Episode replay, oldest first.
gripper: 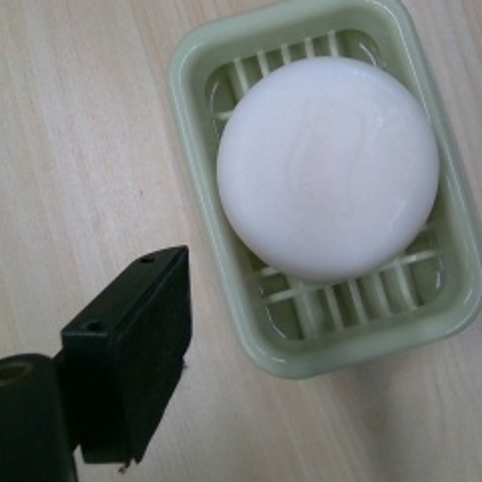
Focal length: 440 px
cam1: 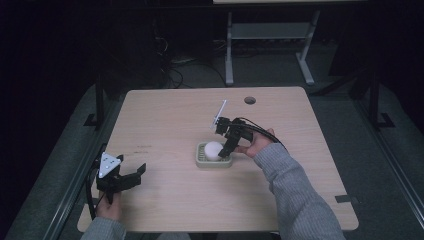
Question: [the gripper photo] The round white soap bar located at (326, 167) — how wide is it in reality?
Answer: 63 millimeters.

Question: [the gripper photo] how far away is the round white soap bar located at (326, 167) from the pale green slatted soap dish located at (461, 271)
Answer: 58 millimeters.

